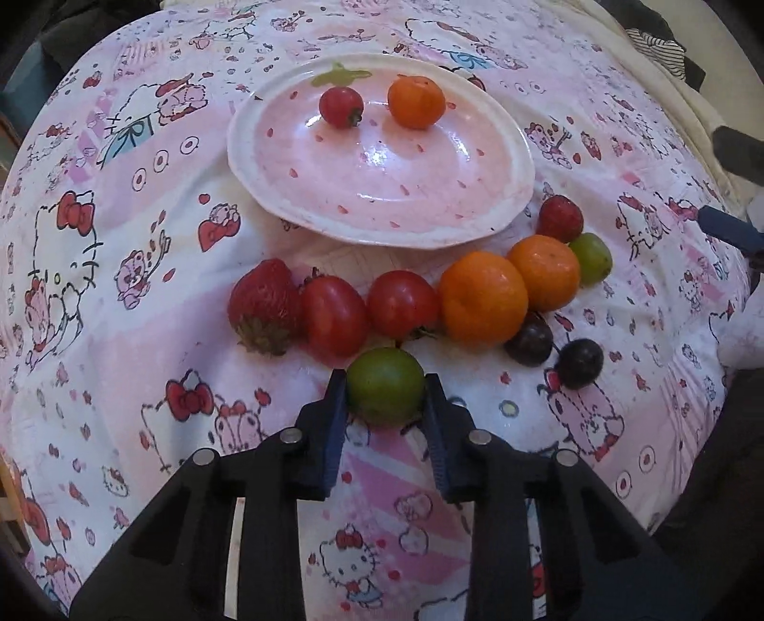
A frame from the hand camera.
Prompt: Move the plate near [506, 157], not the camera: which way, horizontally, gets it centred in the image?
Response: left

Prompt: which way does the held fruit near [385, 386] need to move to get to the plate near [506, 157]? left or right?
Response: right

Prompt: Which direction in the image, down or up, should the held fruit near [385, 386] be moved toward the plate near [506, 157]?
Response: up

